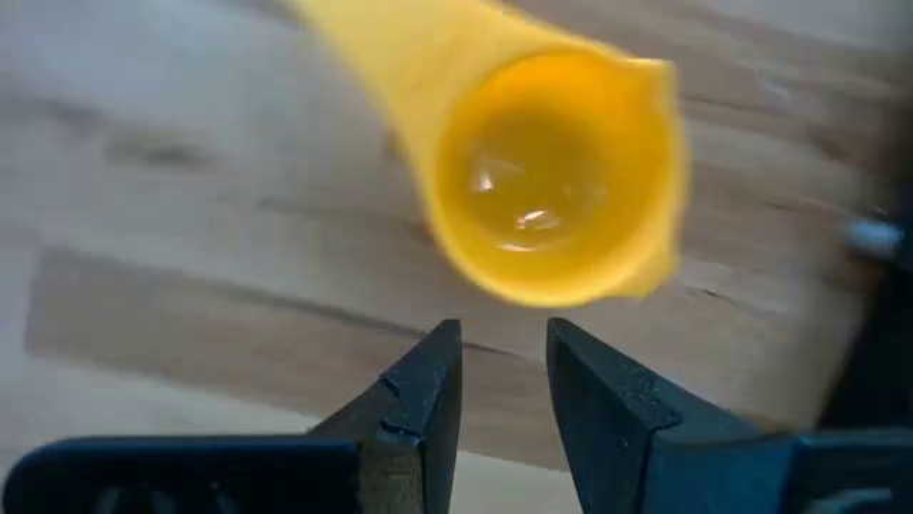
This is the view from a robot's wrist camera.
How far left or right of the fingertips is the yellow measuring cup at <531, 114>? (in m) A rough figure will do. Just the number. Positive means right.

0.01

Would the hand remain short of the yellow measuring cup at <531, 114> following a 0.08 m forward move along its axis?

No

Compute the up-down displacement of the yellow measuring cup at <531, 114> from the gripper's pointing axis in the gripper's frame. (in m) A rough figure will do. Just the number. Count down as positive.

-0.05

